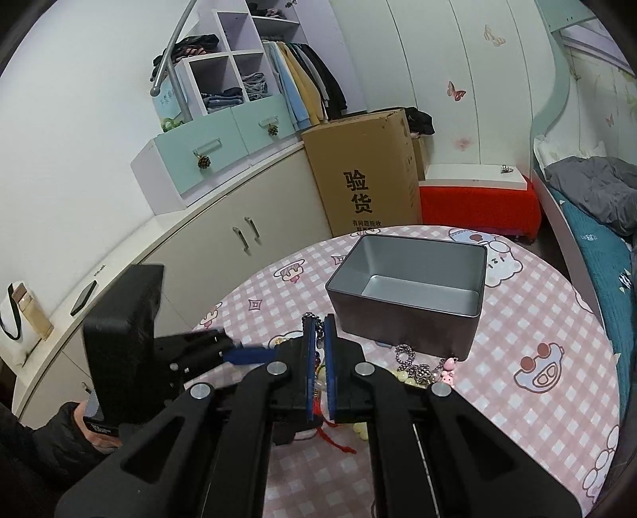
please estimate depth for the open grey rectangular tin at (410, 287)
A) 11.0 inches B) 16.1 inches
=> A
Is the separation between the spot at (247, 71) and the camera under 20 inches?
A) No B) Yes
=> A
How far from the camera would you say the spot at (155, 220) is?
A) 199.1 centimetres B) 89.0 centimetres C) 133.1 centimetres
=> B
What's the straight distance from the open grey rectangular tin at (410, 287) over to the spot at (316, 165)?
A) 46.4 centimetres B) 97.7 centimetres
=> B
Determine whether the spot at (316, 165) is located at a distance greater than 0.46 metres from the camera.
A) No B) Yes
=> B
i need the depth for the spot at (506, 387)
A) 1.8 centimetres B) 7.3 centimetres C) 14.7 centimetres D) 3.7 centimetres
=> C
